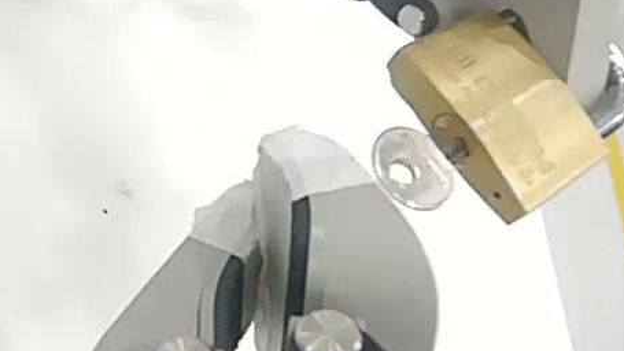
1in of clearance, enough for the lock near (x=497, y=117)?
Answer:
no
